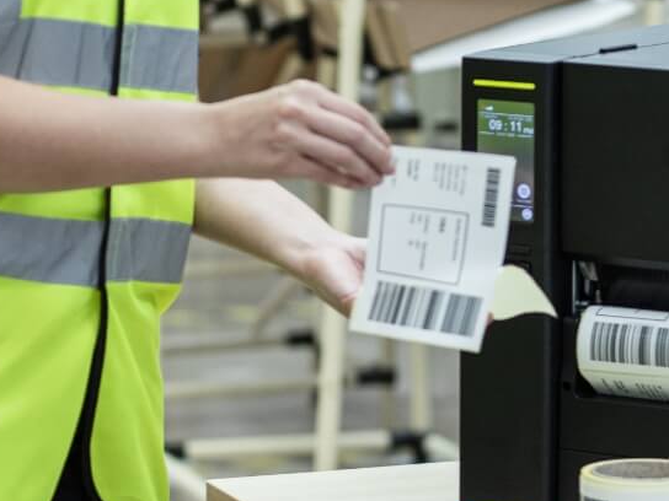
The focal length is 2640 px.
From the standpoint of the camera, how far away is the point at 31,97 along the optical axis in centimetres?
168

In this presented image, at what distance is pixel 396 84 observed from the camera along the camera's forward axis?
560 cm

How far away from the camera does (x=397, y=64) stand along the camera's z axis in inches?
161

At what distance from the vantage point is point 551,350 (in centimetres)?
187

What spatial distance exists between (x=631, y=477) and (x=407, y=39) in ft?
7.77

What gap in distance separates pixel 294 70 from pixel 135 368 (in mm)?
2481

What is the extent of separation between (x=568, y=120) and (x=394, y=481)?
17.6 inches

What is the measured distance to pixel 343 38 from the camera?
3976 millimetres

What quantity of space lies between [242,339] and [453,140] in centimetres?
98

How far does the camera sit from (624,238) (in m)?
1.82

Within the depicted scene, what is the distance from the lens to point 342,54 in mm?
3978

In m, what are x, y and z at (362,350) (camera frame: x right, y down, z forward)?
(0.06, 0.22, 5.75)

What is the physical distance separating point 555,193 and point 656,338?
13cm

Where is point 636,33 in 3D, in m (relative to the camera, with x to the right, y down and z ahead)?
(0.23, -0.16, 2.00)

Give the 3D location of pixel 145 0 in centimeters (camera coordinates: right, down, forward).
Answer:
(-13, -17, 183)

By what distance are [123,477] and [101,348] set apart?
10cm

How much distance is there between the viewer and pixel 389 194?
164cm

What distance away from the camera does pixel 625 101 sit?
71.0 inches
